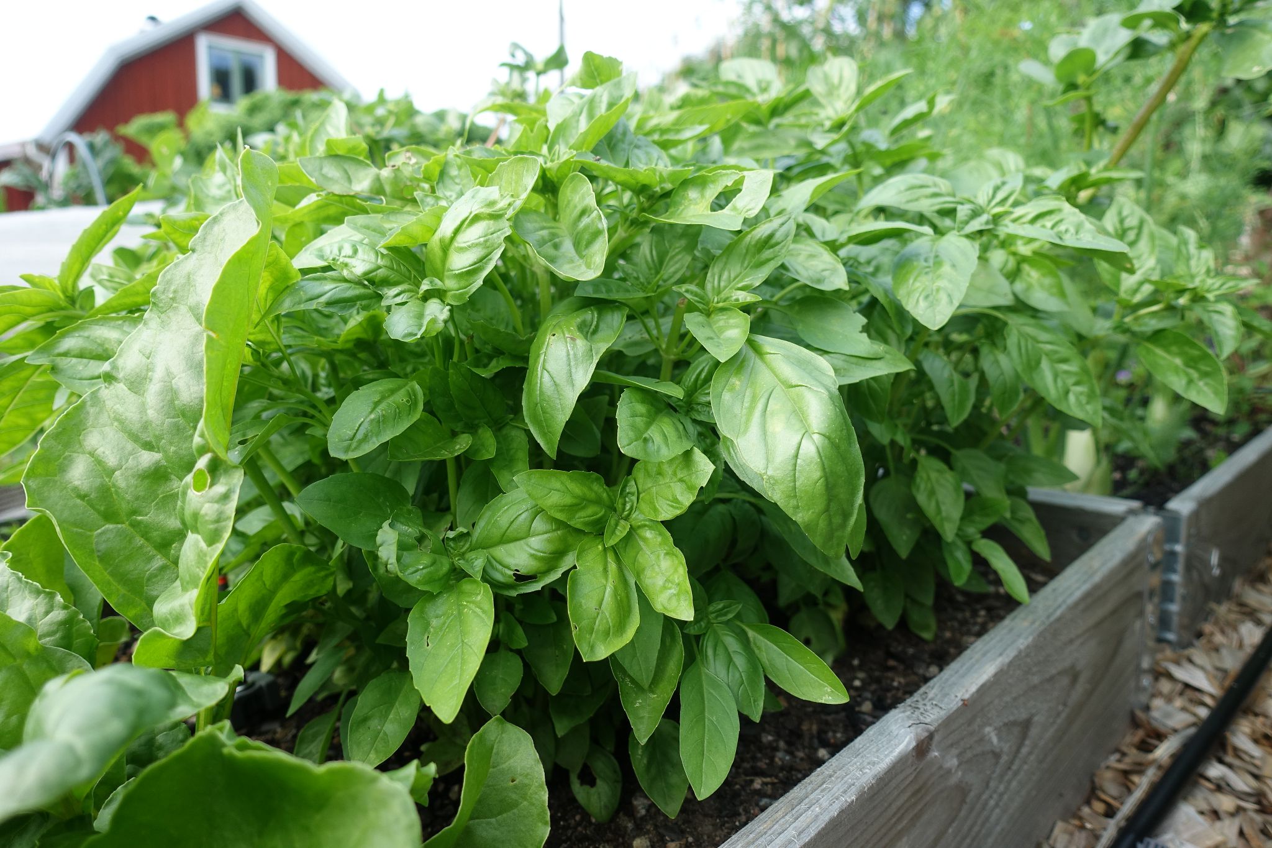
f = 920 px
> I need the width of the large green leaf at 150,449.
Roughly 87 mm.
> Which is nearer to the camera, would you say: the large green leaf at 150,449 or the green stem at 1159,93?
The large green leaf, by the look of it.
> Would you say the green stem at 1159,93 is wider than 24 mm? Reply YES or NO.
NO
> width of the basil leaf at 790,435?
Probably around 58 mm.
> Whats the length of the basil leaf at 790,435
I'd put the basil leaf at 790,435 at 101 mm.
